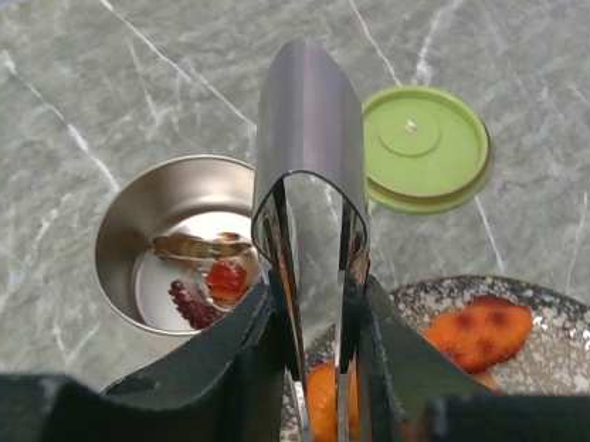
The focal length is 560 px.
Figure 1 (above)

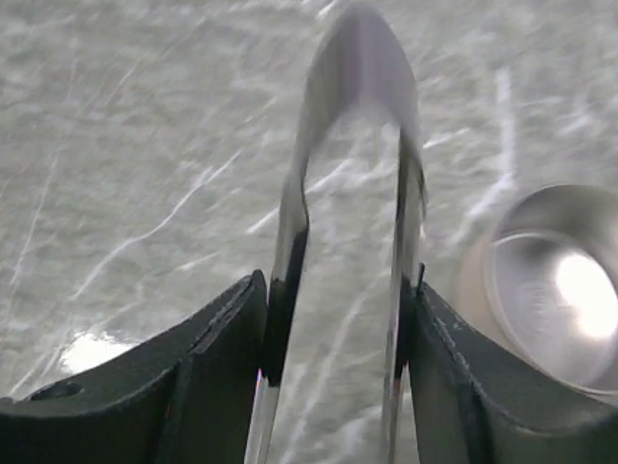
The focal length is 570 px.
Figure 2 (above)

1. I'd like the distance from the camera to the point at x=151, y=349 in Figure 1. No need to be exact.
About 357 millimetres
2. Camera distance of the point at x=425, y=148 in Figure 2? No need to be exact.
About 380 millimetres
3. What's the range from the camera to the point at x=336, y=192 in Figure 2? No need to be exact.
About 362 millimetres
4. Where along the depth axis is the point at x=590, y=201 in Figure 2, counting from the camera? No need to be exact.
About 311 millimetres
